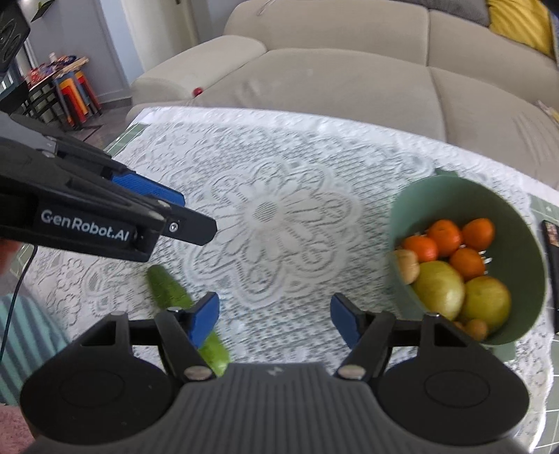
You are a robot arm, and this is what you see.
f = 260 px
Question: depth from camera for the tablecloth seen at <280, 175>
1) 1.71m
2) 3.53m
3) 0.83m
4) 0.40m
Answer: 4) 0.40m

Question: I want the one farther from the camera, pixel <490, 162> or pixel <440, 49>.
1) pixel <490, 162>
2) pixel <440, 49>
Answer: 2) pixel <440, 49>

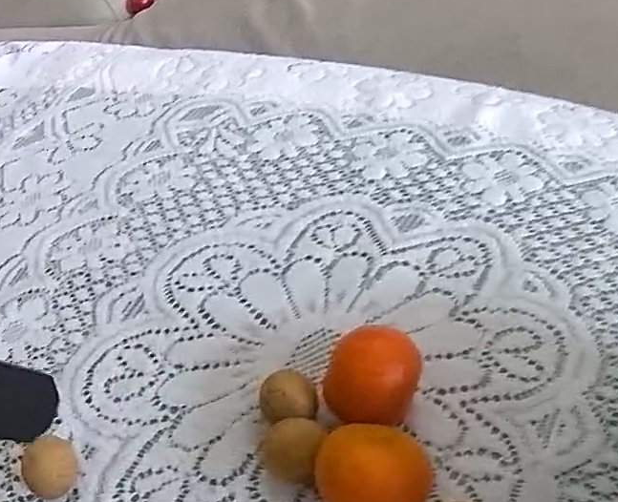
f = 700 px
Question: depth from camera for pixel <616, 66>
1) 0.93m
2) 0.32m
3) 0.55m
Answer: 3) 0.55m

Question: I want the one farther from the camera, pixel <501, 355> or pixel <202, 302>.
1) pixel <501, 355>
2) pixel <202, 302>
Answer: 2) pixel <202, 302>

